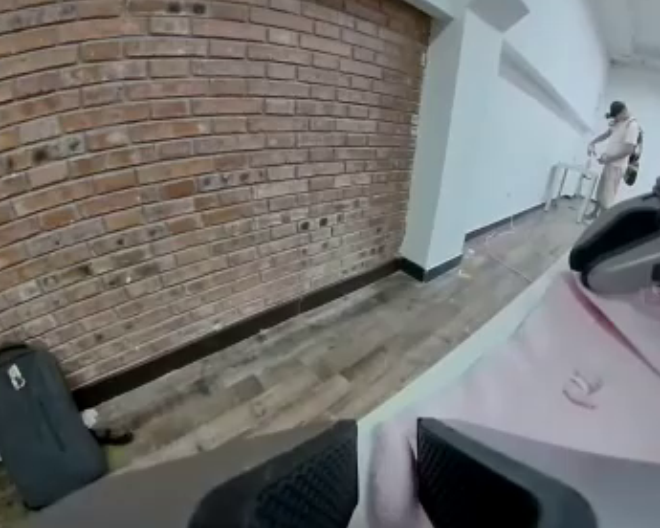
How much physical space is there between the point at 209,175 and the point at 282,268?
48.8 centimetres

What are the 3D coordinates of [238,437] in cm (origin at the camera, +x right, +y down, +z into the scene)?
(-31.4, 55.2, 84.5)

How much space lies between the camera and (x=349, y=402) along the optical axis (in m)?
0.965

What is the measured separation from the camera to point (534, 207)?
10.753 ft

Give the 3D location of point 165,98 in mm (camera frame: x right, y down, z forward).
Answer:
(-482, -470, 740)

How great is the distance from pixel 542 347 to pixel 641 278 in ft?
0.403

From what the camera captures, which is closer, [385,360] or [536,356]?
[536,356]

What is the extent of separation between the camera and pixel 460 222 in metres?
1.657

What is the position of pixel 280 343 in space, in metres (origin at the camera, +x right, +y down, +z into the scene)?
(-0.219, 0.339, 1.225)

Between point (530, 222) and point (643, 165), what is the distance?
3418 mm

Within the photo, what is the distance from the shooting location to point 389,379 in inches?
41.36

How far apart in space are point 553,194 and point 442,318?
393.2 cm

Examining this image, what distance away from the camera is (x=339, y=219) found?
1.336 meters

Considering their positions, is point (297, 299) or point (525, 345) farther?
point (297, 299)

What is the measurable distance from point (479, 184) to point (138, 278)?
88.26 inches

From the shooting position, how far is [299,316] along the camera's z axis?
4.554 ft

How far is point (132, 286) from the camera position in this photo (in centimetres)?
88.1

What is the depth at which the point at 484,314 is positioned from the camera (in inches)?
55.18

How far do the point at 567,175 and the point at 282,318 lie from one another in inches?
199.91

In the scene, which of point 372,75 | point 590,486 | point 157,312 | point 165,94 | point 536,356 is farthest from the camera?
point 372,75

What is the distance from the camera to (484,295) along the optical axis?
1562 millimetres

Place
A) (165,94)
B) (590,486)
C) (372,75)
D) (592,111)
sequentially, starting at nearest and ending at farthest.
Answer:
(590,486)
(165,94)
(372,75)
(592,111)
